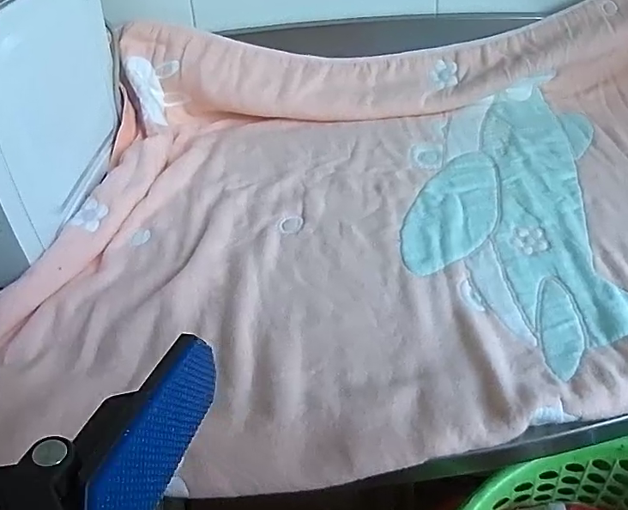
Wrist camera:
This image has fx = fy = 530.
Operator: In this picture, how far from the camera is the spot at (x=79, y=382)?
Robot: ~37.8 cm
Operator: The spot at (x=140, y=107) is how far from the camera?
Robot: ~63.5 cm
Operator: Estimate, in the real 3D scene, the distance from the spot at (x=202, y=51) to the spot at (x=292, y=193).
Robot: ~24.6 cm
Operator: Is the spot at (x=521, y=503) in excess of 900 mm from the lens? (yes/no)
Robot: no
